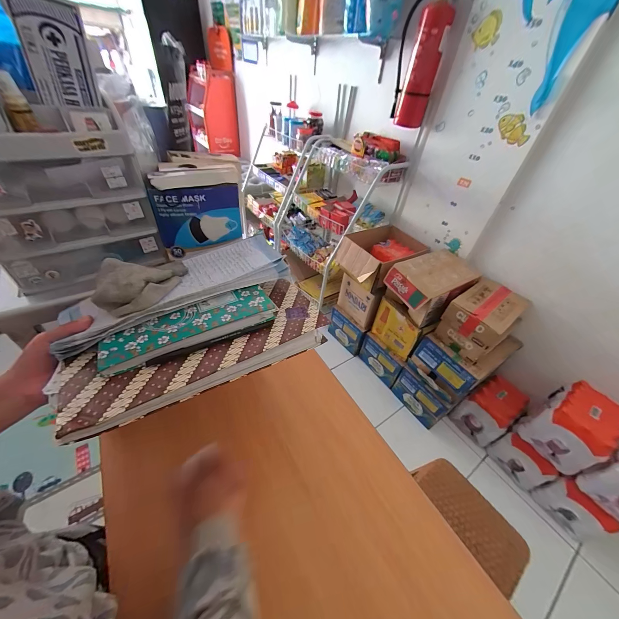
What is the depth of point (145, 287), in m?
0.320
